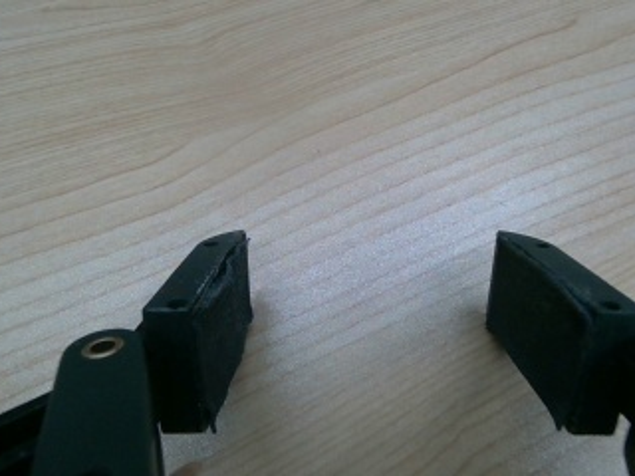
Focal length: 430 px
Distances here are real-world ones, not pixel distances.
[INFO] d(the point at x=227, y=359, the point at x=116, y=411): 1.1in
[INFO] depth to the point at x=235, y=175: 5.2in
[INFO] line length the point at x=328, y=286 to the point at x=183, y=367: 2.0in
[INFO] lens-to-point at x=433, y=298 distance: 4.3in
[INFO] Euclidean the point at x=235, y=175–the point at x=407, y=363: 2.9in
